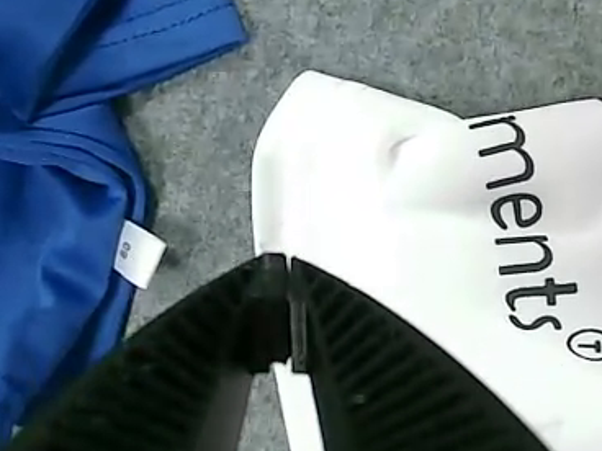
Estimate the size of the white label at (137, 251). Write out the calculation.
Actual span ≈ 1.3 cm
Opposite edges: (126, 278), (146, 232)
Span in the image = sqrt((146 - 126)^2 + (278 - 232)^2) = 50 px
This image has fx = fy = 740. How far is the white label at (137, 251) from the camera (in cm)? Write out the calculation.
Distance from the camera = focal length * actual span / span in the image = 740 * 1.3 / 50 = 19.2 cm
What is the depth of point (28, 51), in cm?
18.7
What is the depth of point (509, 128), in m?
0.185
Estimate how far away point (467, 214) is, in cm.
18.7
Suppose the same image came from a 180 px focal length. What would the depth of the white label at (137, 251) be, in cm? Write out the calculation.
Distance from the camera = focal length * actual span / span in the image = 180 * 1.3 / 50 = 4.7 cm
